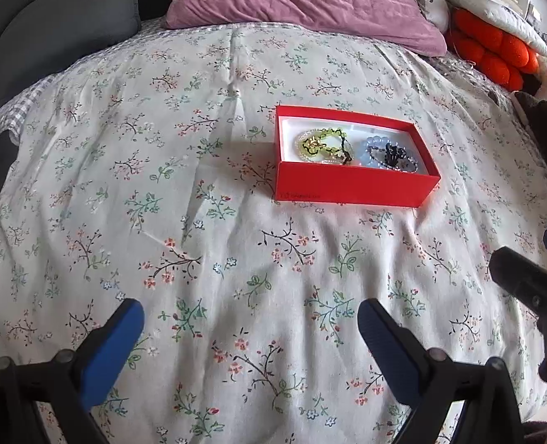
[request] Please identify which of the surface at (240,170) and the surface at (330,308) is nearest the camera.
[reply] the surface at (330,308)
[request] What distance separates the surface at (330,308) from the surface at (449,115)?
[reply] ~44.6cm
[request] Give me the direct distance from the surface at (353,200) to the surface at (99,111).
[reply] ~45.8cm
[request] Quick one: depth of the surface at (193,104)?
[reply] ~33.5cm
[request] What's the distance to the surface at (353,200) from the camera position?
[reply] ~26.5cm
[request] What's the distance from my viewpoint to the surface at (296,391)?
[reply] ~16.7cm
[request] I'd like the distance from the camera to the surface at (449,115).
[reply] ~38.1cm
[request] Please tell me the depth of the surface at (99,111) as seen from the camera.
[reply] ~36.4cm
